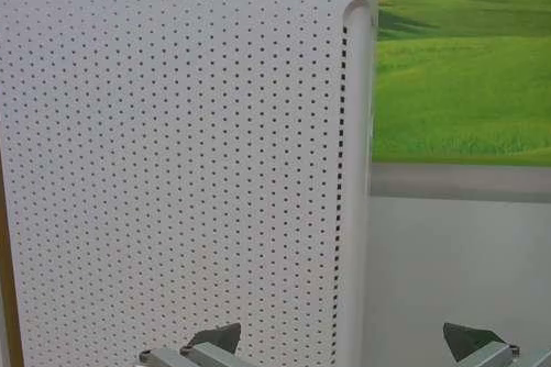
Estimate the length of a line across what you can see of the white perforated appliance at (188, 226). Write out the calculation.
Actual size ≈ 53.9 cm
Edges: (10, 226), (363, 226)
Apparent size = 363 - 10 = 353 px
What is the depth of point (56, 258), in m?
0.66
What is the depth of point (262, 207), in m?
0.58
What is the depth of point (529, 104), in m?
0.97
